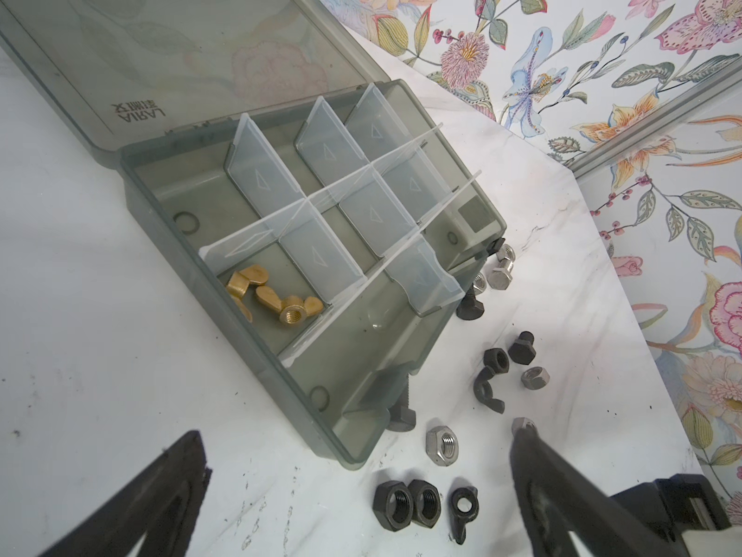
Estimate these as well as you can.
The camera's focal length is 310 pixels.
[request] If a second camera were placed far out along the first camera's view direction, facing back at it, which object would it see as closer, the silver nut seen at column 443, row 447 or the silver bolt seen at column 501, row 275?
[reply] the silver bolt
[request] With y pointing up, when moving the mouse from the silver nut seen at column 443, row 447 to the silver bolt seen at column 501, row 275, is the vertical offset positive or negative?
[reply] positive
